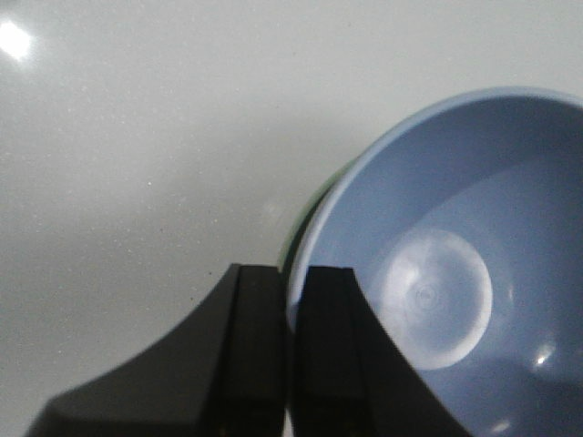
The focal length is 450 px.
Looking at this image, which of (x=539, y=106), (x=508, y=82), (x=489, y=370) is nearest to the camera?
(x=539, y=106)

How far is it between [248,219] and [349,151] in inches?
2.32

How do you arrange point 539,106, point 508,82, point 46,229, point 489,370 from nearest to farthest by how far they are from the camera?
point 539,106 → point 489,370 → point 46,229 → point 508,82

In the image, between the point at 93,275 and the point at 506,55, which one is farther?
the point at 506,55

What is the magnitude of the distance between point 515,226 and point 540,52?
4.58 inches

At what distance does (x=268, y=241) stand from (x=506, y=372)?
0.363ft

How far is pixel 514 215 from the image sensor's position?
0.17 meters

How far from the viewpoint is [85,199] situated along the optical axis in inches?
7.90

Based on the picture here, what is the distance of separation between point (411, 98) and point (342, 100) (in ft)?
0.11

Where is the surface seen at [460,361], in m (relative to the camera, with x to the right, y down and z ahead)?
(0.066, 0.064, 0.177)

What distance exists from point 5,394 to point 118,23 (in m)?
0.17

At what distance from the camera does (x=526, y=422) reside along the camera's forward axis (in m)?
0.16

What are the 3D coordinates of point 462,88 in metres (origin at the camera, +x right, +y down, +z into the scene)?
(0.086, -0.055, 0.227)

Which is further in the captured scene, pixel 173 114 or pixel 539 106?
pixel 173 114

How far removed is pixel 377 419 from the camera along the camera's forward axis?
0.219ft

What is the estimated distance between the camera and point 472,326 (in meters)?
0.18

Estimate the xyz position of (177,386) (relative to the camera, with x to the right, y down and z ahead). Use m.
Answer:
(-0.017, 0.028, 0.067)

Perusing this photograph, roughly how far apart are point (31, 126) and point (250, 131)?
9.6cm

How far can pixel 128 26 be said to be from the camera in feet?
0.68

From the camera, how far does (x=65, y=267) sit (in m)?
0.20

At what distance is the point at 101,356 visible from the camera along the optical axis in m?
0.20

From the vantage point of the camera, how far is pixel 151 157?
0.20 m
